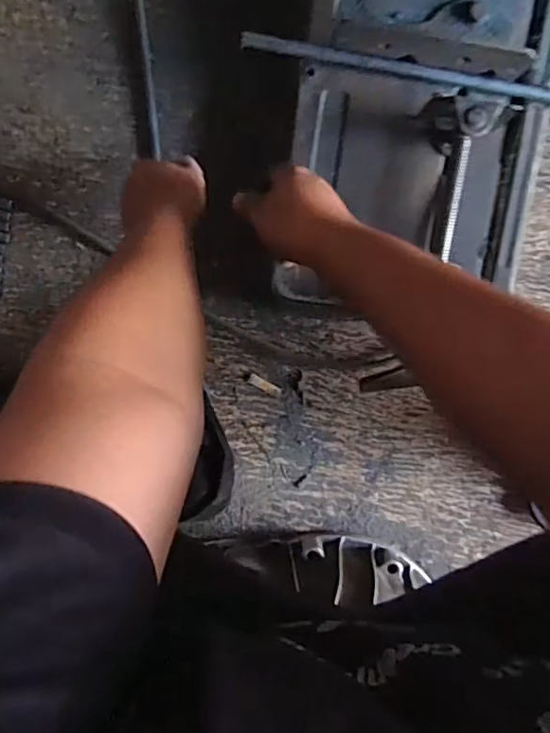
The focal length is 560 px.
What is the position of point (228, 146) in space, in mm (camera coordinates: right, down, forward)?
(-53, -246, 642)

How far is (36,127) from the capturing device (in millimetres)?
630

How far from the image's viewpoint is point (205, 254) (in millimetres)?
641

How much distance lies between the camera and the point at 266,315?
2.174 ft

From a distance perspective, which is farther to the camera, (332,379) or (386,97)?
(332,379)

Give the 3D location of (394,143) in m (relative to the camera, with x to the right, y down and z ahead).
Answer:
(0.120, -0.223, 0.579)

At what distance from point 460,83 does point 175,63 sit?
31.0cm

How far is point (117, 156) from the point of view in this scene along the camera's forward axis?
2.061 feet

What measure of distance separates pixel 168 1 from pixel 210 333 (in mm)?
364

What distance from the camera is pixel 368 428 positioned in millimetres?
681

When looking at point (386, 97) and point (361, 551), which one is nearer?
point (386, 97)

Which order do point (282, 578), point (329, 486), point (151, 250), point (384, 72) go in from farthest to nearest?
point (329, 486) > point (282, 578) > point (384, 72) > point (151, 250)

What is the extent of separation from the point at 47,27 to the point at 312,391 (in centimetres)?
49.2

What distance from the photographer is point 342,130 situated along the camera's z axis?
0.57 meters

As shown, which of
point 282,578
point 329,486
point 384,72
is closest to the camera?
point 384,72

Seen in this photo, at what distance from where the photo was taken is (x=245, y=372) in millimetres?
670

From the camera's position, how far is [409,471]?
689 millimetres

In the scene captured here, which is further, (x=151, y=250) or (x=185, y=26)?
(x=185, y=26)

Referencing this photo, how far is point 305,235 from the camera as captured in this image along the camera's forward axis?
0.42 meters

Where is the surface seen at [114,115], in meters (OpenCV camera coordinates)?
(-0.176, -0.272, 0.621)

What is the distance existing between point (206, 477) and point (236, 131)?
383 millimetres

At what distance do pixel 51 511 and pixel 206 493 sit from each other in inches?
13.54

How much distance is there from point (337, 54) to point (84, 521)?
0.51 meters
